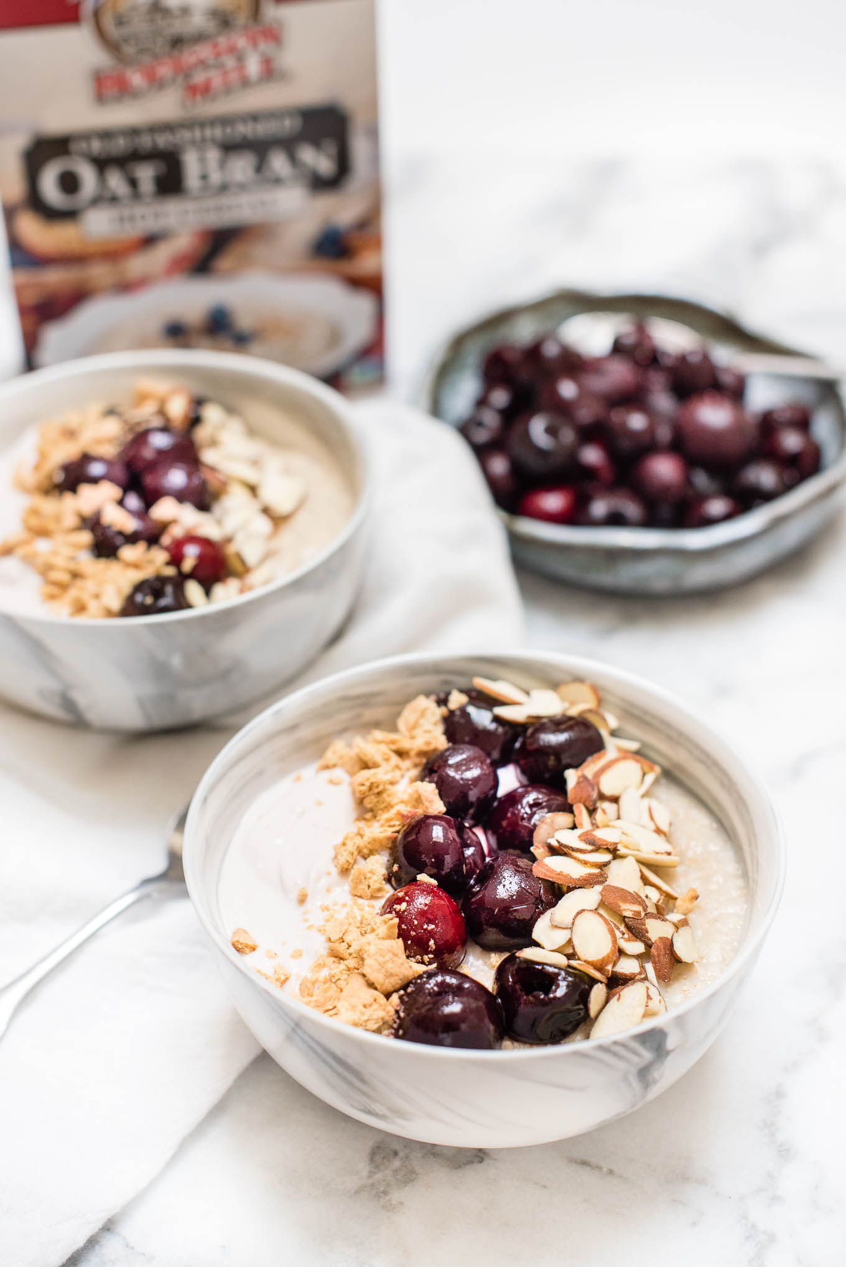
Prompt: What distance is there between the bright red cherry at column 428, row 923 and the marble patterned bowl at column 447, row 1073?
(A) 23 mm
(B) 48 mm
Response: (B)

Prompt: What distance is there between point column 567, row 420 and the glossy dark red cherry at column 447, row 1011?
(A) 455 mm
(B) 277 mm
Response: (B)

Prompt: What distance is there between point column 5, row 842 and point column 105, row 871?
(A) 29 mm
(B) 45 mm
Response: (A)

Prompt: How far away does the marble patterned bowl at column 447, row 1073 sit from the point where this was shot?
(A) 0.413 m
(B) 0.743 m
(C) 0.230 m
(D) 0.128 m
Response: (A)

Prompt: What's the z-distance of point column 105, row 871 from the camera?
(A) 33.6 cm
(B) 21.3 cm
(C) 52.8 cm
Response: (C)

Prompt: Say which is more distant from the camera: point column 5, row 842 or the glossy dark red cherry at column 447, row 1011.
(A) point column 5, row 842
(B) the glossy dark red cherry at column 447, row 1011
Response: (A)

